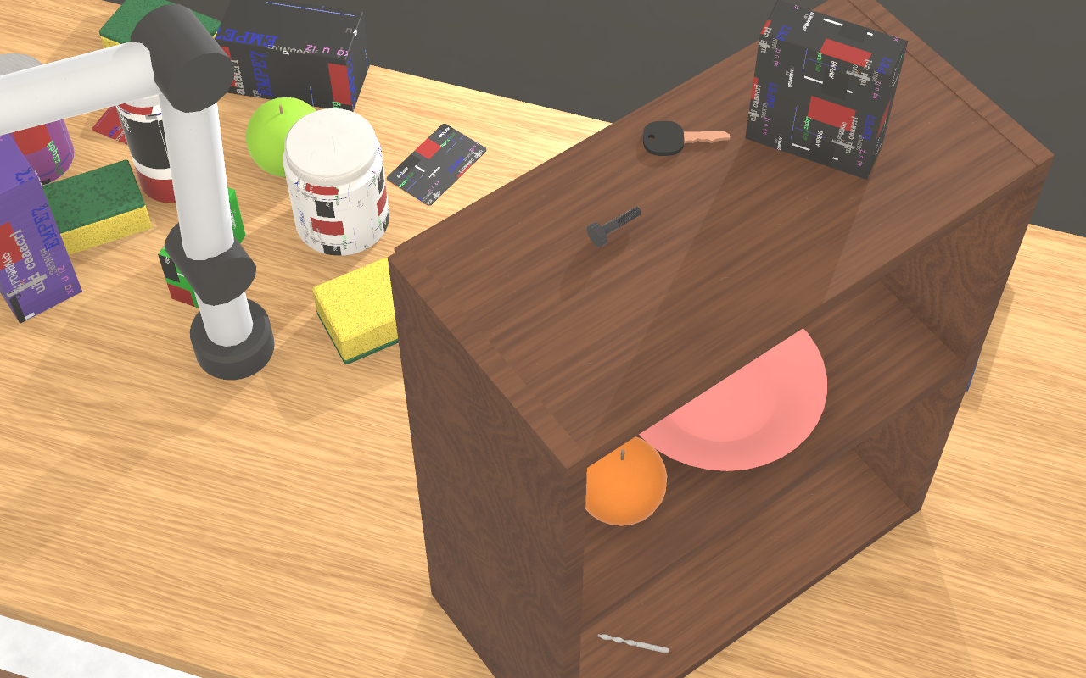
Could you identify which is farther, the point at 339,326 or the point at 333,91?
the point at 333,91

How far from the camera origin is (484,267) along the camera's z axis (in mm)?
1009

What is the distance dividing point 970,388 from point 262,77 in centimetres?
71.5

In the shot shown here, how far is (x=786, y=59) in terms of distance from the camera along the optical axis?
992mm

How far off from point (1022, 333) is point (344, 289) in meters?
0.59

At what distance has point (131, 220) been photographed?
1.57m

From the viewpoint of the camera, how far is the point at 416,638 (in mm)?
1372

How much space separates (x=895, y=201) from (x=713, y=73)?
5.68 inches

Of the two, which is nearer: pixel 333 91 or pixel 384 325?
pixel 384 325

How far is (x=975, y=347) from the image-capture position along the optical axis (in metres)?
1.22

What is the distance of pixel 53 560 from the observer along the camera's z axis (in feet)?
4.63

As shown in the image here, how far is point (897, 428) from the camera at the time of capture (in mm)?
1366

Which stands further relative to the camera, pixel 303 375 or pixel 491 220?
pixel 303 375

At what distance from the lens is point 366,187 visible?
151.0 centimetres

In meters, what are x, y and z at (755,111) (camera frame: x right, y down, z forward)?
(0.127, -0.136, 1.038)

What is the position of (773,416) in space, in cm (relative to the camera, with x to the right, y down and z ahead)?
(15.9, 5.4, 120.5)

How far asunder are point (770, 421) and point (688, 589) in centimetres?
23.1
